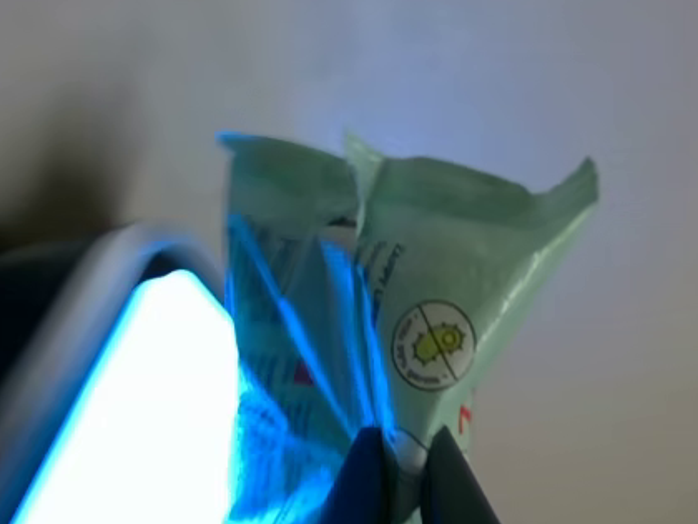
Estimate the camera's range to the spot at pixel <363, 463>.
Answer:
It's about 0.08 m away.
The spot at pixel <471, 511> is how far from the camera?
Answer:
0.06 m, roughly.
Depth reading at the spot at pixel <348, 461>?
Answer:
The depth is 0.08 m.
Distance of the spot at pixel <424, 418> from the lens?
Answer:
Approximately 0.08 m.
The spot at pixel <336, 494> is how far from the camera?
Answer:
Its depth is about 0.07 m.
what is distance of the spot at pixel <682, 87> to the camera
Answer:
0.29 m or so.
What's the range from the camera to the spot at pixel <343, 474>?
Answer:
The spot at pixel <343, 474> sits about 0.07 m away.
